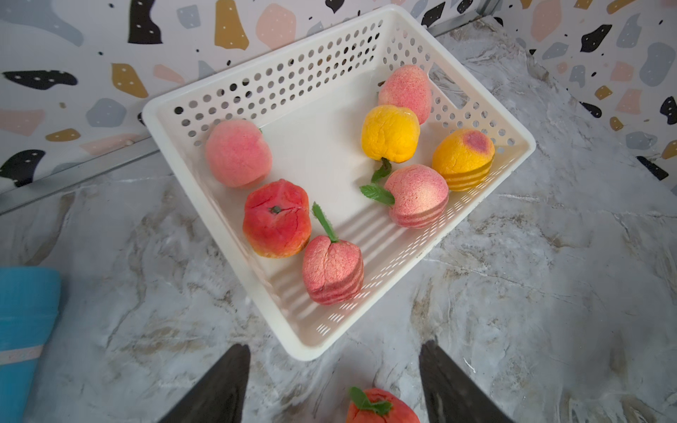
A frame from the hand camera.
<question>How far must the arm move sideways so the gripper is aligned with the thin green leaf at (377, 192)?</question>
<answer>51 millimeters to the right</answer>
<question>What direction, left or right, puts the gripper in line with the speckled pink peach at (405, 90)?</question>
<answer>Right</answer>
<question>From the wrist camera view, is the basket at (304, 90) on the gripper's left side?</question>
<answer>Yep</answer>
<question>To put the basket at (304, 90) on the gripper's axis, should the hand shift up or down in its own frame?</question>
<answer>Up</answer>
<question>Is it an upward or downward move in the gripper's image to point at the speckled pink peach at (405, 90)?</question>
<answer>Up</answer>
